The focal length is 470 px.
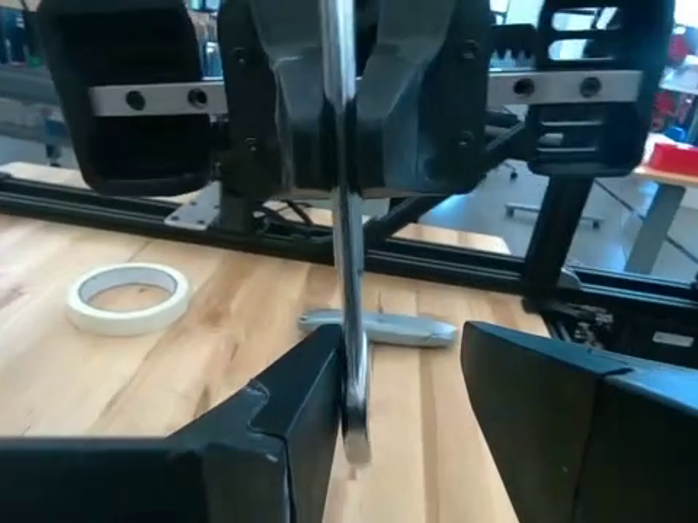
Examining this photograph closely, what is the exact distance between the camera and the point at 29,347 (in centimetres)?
37.5

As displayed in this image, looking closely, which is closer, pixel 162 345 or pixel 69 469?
pixel 69 469

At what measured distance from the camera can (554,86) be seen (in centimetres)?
13.8

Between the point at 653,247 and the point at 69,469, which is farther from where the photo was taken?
the point at 653,247

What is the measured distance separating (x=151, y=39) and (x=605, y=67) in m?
0.14

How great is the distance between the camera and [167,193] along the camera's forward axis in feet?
0.55

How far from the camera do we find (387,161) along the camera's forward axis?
0.299 ft

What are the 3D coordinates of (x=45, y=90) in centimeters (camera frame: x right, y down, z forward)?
(-132.3, -74.6, 209.3)

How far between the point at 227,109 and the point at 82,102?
0.05 metres

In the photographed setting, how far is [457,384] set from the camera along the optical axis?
394mm

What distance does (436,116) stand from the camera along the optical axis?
0.13 meters

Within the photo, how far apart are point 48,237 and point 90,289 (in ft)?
0.49

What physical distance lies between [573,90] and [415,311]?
14.58 inches

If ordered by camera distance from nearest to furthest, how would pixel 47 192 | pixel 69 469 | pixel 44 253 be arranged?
pixel 69 469, pixel 44 253, pixel 47 192

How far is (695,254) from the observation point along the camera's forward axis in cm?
293.5

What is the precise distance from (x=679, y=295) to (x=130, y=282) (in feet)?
2.03

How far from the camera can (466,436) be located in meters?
0.34

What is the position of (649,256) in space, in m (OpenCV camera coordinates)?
(1.472, -0.025, 2.239)

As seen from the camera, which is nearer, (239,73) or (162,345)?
(239,73)

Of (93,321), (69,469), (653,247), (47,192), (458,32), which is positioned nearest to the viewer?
(69,469)

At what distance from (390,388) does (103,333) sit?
0.796ft

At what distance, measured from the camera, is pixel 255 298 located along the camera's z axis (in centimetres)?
47.7

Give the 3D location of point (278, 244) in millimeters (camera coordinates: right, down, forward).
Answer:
(-82, -19, 559)
